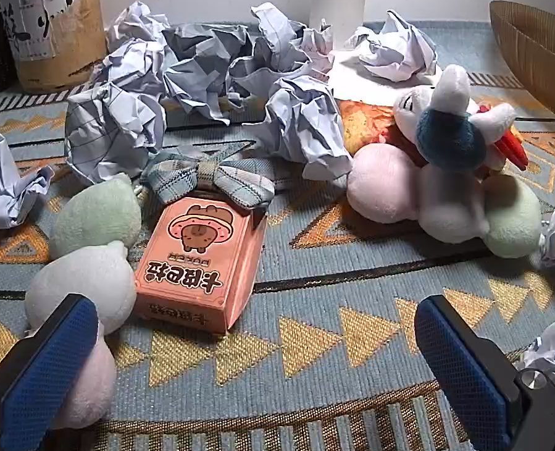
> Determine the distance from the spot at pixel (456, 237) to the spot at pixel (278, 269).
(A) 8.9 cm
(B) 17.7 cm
(A) 8.9 cm
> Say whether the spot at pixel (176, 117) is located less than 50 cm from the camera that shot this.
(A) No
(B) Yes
(B) Yes
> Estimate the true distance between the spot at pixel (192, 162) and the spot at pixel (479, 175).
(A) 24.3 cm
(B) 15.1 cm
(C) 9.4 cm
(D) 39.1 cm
(B) 15.1 cm
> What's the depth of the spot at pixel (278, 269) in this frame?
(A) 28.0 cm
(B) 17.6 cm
(B) 17.6 cm
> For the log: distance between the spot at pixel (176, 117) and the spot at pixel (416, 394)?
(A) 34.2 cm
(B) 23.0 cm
(B) 23.0 cm
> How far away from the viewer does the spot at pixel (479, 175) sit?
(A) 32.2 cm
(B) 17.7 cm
(B) 17.7 cm
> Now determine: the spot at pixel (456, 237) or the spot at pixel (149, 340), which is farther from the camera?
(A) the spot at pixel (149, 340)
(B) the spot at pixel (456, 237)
(B) the spot at pixel (456, 237)
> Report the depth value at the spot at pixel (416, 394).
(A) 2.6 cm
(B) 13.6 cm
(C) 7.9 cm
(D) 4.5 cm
(B) 13.6 cm
